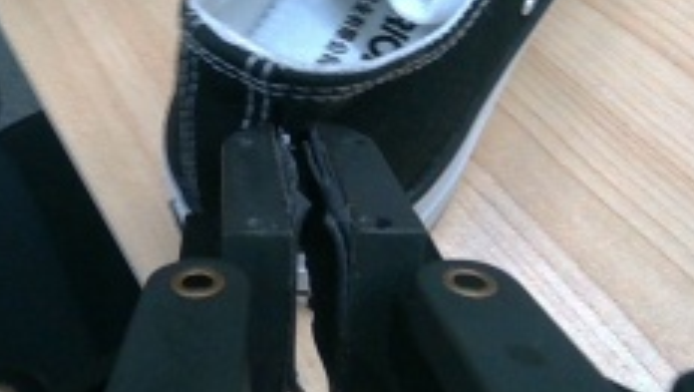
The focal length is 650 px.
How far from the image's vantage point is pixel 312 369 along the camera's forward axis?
6.05 inches

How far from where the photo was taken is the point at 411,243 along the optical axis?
79mm

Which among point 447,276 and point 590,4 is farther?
point 590,4

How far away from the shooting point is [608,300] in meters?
0.164

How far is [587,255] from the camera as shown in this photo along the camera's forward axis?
16.9 centimetres

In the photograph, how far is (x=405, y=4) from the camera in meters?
0.129

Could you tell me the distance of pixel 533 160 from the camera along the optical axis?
0.181 m

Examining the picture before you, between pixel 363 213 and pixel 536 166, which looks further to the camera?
pixel 536 166

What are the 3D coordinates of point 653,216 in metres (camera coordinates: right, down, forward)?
(0.074, 0.005, 0.174)

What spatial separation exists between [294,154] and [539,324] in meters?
0.046

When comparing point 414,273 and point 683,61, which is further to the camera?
point 683,61

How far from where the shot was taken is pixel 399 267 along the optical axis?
3.12 inches

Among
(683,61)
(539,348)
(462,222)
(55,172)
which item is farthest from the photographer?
(55,172)

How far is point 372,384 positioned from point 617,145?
0.419ft

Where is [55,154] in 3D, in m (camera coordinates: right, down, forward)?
(-0.117, -0.016, 0.247)

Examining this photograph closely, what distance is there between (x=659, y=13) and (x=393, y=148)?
0.425ft

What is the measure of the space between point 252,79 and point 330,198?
0.074ft

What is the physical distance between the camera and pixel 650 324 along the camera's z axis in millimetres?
162

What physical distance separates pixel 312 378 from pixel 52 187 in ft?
0.469

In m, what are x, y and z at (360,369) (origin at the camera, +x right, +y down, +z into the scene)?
(0.001, 0.021, 0.081)

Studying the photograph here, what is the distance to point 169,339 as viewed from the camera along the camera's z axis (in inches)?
2.43

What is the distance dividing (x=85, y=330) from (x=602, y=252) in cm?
15.7

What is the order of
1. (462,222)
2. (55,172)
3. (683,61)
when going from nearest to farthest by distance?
1. (462,222)
2. (683,61)
3. (55,172)
